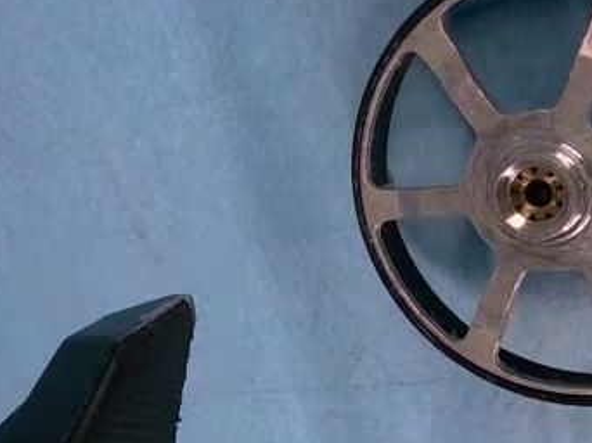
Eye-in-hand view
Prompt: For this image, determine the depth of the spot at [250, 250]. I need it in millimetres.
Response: Estimated at 186 millimeters.

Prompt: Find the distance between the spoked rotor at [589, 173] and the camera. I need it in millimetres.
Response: Somewhere near 117 millimeters.

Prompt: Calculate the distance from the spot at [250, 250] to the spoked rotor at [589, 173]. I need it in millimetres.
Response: Estimated: 96 millimeters.

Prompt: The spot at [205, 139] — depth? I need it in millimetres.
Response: Maybe 178 millimeters.

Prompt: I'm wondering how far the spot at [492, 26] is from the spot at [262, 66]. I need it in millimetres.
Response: Approximately 55 millimeters.

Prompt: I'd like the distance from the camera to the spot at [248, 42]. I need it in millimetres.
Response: It's 164 millimeters away.

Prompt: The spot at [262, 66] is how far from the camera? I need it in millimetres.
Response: That's 165 millimeters.

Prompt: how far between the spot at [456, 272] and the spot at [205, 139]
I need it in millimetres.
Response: Best guess: 72 millimeters.

